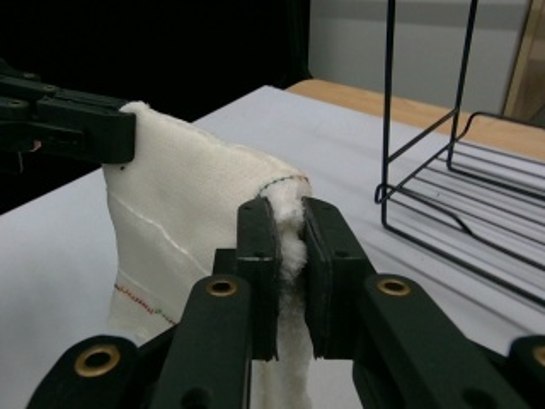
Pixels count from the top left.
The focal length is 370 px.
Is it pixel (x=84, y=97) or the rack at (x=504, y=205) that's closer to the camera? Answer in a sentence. I'd say pixel (x=84, y=97).
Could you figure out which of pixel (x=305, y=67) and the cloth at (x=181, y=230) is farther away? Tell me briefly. Farther: pixel (x=305, y=67)
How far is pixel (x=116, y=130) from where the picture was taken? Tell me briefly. Close to 15.4 cm.
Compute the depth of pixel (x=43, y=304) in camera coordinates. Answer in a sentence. It's 30.1 cm away.
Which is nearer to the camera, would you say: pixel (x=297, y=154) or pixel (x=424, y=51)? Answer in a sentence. Pixel (x=297, y=154) is closest.
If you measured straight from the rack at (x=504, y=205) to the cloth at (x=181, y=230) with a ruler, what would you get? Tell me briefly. Best guess: 28.5 cm.
